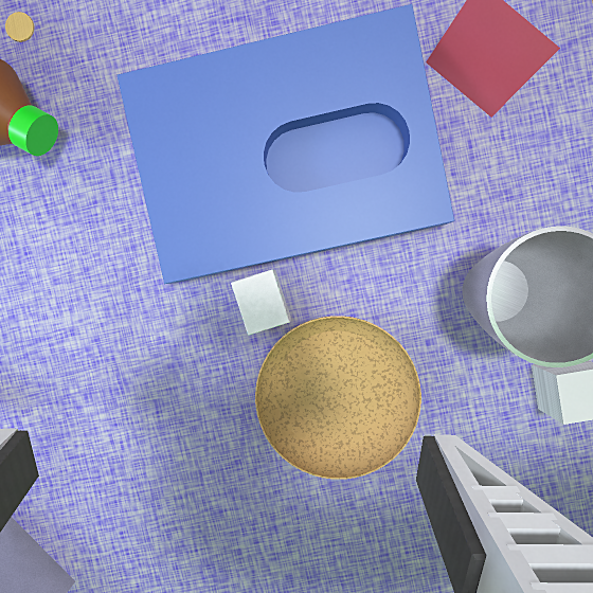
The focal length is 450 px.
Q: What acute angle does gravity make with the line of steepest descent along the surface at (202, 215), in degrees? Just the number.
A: 90
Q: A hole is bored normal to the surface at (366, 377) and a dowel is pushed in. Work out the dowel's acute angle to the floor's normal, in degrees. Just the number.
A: 0
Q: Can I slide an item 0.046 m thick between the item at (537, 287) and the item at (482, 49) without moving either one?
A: yes
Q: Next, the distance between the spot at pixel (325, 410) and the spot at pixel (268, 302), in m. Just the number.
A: 0.096
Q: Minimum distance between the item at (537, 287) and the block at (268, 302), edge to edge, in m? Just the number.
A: 0.121
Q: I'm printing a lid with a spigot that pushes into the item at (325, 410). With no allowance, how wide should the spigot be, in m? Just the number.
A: 0.116
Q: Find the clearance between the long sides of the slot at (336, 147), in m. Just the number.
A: 0.049
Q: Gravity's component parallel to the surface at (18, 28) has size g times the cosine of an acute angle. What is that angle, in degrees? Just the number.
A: 90
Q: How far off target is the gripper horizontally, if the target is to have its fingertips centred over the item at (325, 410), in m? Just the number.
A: 0.066
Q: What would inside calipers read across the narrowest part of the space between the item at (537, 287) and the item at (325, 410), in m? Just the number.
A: 0.051
